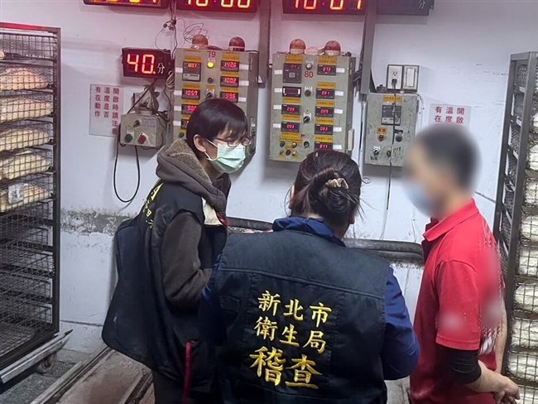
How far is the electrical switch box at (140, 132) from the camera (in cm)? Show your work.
Endpoints: (119, 130), (166, 130)
Real size ~ 24.2 cm
Size in the image = 166 - 119 = 47 px
Focal length ~ 580 px
Distance from the camera = focal length * real size / size in the image = 580 * 24.2 / 47 = 298.6 cm
